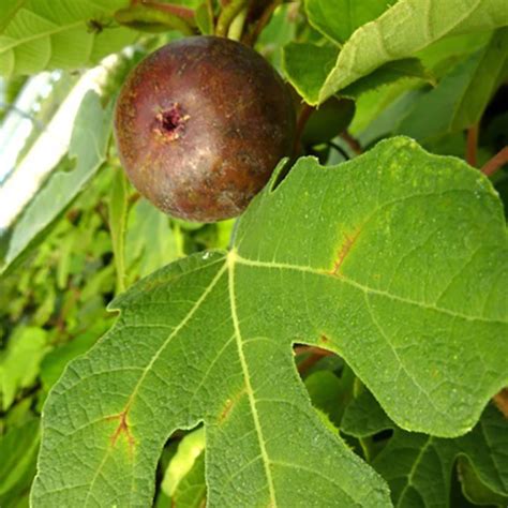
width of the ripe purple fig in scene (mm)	47
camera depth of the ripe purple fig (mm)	337
